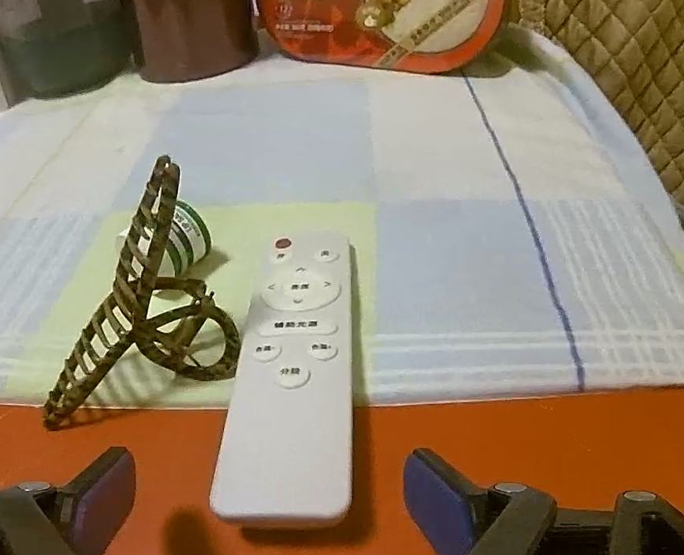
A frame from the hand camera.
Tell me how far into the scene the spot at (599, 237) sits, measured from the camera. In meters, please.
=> 0.268
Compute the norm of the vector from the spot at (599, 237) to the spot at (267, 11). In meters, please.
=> 0.336
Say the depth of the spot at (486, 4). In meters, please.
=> 0.386
